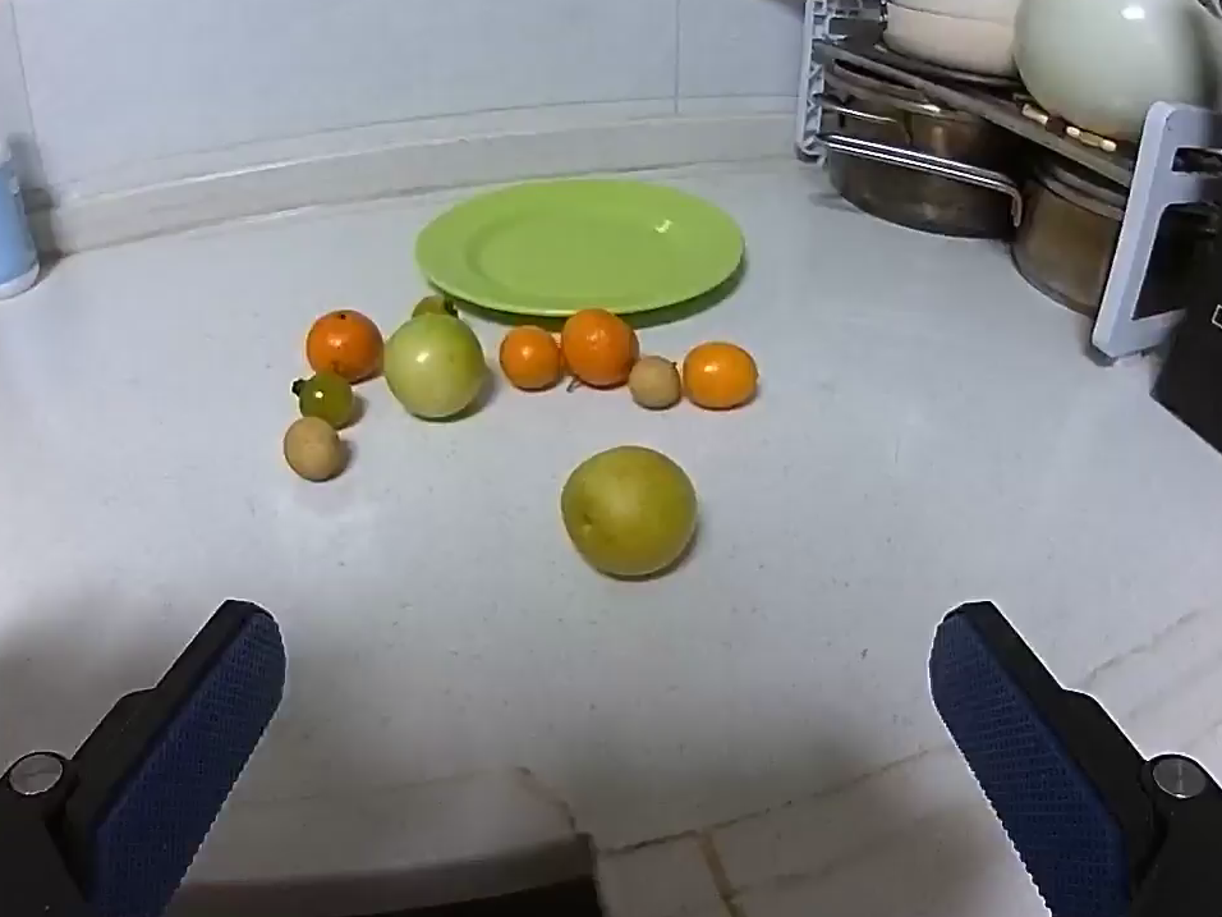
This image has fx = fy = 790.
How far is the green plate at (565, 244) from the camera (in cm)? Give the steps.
Actual size ≈ 21.8 cm
Edges: (417, 253), (743, 242)
Apparent size = sqrt((743 - 417)^2 + (253 - 242)^2) = 326 px
Distance from the camera = focal length * actual size / apparent size = 790 * 21.8 / 326 = 52.8 cm
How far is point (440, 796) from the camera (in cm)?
21.5
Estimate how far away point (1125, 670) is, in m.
0.239
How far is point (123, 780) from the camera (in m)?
0.063
